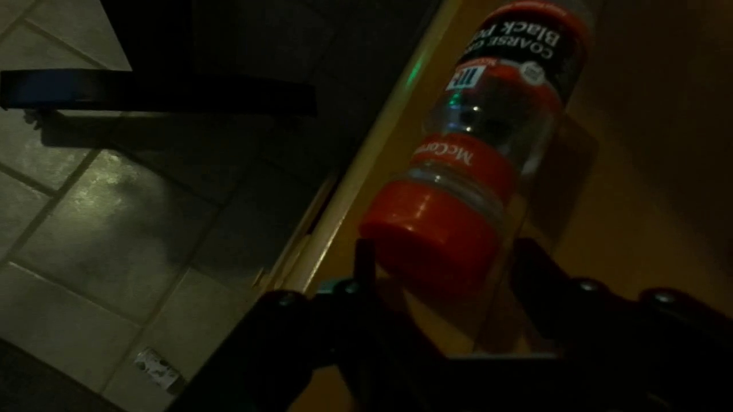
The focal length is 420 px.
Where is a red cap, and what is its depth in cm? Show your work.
Location: (433, 236)
Edges: (367, 211), (491, 264)
Size in pixels = sqrt((491 - 367)^2 + (264 - 211)^2) = 135 px
True size: about 4.7 cm
Depth = focal length * true size / size in pixels = 420 * 4.7 / 135 = 14.6 cm
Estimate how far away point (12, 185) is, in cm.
88.8
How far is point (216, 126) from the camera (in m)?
1.027
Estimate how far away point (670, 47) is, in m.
0.280
